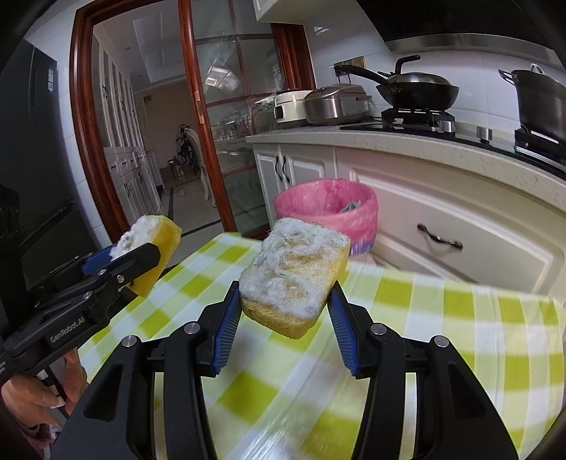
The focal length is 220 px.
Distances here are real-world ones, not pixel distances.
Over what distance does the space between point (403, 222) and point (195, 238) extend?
1.89m

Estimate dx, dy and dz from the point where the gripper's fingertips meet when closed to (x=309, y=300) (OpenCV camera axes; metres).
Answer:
(0.011, -0.005, -0.030)

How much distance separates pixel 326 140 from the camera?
0.61 m

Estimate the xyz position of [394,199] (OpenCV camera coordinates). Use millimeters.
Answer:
(279, -89, 502)

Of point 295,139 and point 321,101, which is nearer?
point 295,139

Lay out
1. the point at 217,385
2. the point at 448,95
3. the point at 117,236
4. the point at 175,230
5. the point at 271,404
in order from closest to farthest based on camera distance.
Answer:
the point at 175,230, the point at 271,404, the point at 217,385, the point at 448,95, the point at 117,236

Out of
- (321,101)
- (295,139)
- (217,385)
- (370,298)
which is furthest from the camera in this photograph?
(321,101)

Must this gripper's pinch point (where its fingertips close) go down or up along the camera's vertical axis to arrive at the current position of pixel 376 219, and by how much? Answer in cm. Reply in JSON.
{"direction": "up", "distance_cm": 7.0}

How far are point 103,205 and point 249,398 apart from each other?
54.42 inches

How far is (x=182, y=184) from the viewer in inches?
174.43

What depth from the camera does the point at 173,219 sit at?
2578 mm

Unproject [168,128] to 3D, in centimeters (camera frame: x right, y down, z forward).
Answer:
(-281.7, -256.8, 434.7)

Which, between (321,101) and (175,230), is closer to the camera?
(175,230)

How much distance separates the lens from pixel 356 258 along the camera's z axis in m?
0.45

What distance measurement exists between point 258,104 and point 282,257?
154.8 centimetres

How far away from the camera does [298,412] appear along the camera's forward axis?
178 millimetres

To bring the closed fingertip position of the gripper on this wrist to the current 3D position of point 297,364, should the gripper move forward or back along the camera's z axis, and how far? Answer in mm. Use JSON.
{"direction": "forward", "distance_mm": 105}

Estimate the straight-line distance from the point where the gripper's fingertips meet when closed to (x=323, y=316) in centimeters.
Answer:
19.2

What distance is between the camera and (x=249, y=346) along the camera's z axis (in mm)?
268

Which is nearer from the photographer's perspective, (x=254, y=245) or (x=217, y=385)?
(x=217, y=385)

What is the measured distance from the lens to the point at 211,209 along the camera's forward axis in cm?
259.2

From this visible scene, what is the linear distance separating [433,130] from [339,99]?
527mm

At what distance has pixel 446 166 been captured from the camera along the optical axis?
1.074 feet

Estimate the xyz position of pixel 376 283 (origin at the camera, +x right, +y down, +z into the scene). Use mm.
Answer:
(149, 81, 327)

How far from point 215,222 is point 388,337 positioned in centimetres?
227.9

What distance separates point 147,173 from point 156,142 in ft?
7.77

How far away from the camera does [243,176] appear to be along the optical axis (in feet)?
4.94
